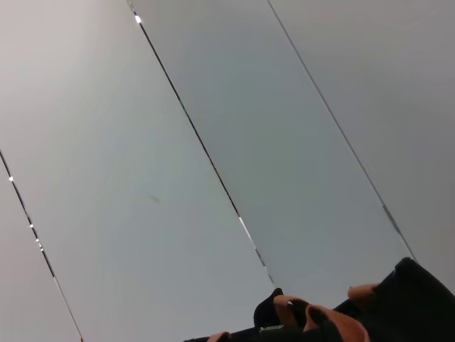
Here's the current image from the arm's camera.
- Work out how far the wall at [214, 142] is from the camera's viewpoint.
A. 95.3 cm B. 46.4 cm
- A
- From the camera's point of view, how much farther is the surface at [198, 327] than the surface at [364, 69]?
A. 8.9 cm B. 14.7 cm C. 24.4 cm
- C
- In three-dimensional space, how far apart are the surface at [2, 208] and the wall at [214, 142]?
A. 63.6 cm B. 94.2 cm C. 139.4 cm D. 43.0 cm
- D
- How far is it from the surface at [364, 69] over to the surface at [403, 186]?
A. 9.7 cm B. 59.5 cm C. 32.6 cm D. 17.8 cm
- D
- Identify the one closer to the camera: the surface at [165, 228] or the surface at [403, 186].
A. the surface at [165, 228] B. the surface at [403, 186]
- B
